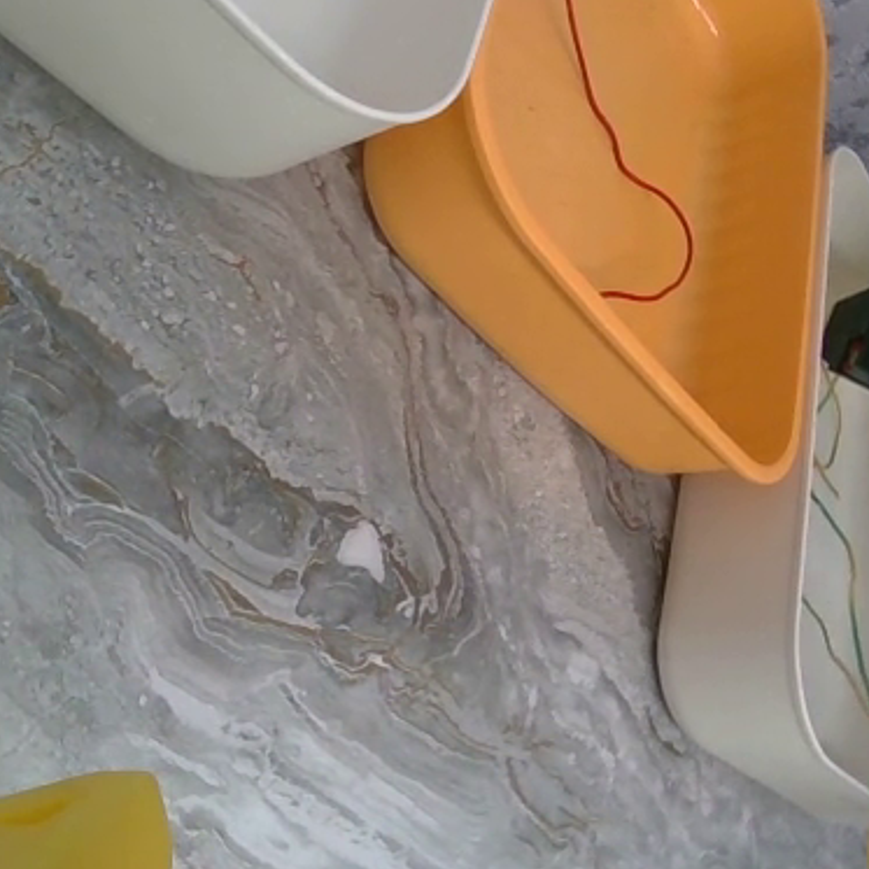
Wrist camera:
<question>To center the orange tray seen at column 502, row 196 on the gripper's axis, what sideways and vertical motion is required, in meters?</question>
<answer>left by 0.005, up by 0.029</answer>
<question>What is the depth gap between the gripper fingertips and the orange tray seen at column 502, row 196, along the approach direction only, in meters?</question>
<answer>0.218</answer>
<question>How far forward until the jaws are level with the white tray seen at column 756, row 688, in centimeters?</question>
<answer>25.7</answer>
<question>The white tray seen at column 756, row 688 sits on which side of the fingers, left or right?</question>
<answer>right</answer>
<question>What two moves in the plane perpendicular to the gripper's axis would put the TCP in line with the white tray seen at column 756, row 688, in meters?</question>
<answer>right by 0.106, down by 0.186</answer>
